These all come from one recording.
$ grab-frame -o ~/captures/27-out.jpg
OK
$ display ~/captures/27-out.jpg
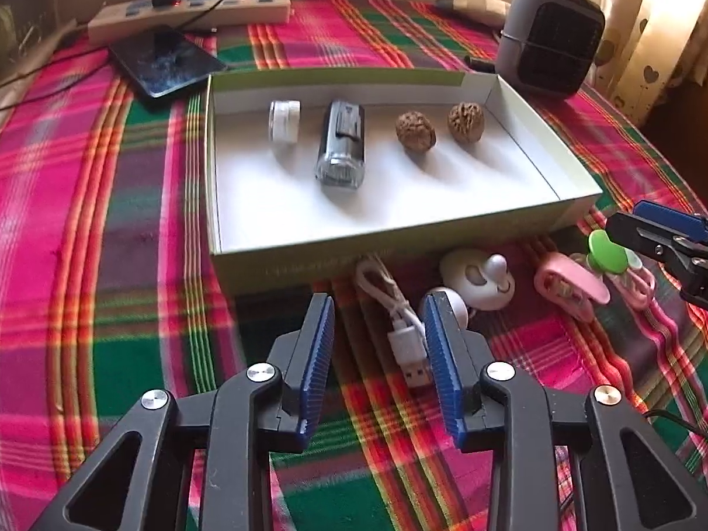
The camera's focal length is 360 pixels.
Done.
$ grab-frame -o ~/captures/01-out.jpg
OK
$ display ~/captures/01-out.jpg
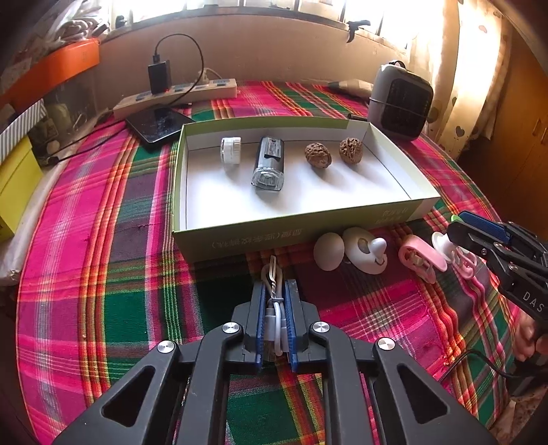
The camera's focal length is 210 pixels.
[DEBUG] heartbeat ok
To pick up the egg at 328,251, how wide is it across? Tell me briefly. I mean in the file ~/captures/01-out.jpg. Best guess: 0.020 m.
